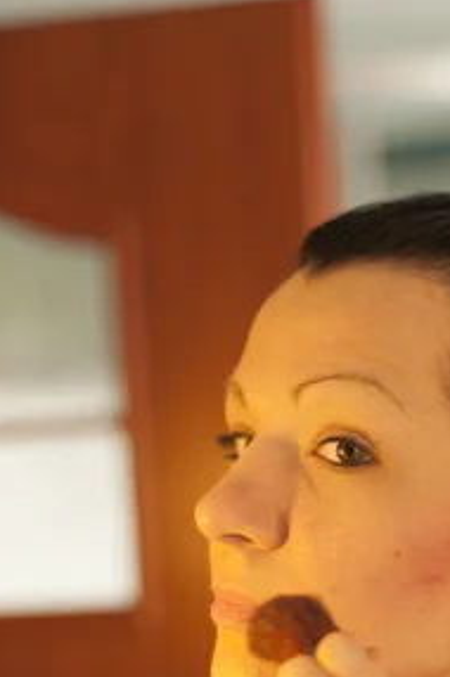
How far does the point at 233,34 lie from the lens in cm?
136

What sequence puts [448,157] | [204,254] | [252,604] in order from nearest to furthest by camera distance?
[252,604], [204,254], [448,157]

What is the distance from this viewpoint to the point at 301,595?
1.85ft

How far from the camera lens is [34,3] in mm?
2068

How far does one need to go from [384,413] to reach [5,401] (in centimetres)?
90

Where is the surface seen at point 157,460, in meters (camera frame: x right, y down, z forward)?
(-0.06, 0.10, 1.35)

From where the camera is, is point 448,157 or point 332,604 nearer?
point 332,604

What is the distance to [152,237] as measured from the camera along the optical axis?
4.46 feet

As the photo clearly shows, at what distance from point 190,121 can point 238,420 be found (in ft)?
2.56

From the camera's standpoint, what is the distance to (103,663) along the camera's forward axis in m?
1.38

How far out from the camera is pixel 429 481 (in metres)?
0.58

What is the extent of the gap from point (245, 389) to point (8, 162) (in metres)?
0.85

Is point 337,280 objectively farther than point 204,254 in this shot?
No

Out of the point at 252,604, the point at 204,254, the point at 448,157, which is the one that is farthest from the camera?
the point at 448,157

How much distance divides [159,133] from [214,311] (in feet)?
0.52

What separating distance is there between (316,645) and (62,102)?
0.91m

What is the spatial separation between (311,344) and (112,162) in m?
0.82

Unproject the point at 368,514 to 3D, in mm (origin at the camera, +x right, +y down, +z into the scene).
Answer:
(50, 62, 570)

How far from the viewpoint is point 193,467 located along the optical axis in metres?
1.36

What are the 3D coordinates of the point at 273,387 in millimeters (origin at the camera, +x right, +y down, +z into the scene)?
(17, 17, 586)

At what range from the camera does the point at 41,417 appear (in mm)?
1423

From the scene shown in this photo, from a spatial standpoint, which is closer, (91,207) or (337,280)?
(337,280)

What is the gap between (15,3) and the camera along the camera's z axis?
6.80 feet
